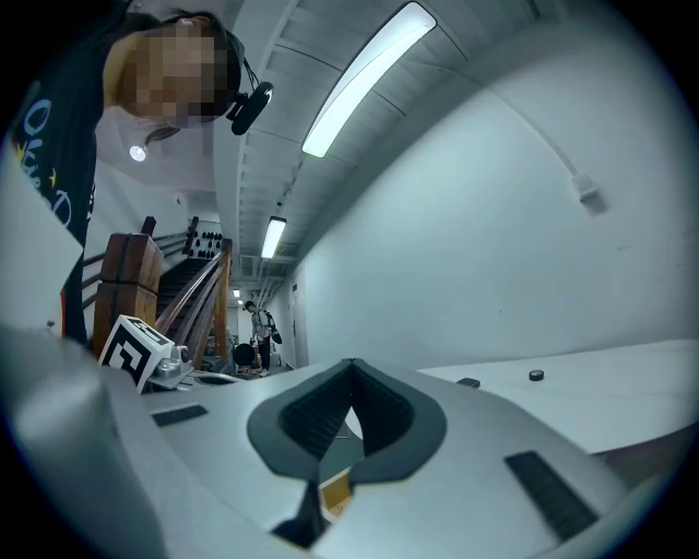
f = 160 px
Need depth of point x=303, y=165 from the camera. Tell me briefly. 1.49 m or so.
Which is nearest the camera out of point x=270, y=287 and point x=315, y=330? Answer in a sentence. Point x=315, y=330 is in front.
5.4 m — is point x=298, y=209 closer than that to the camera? yes
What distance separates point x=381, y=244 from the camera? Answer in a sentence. It's about 1.25 m away.
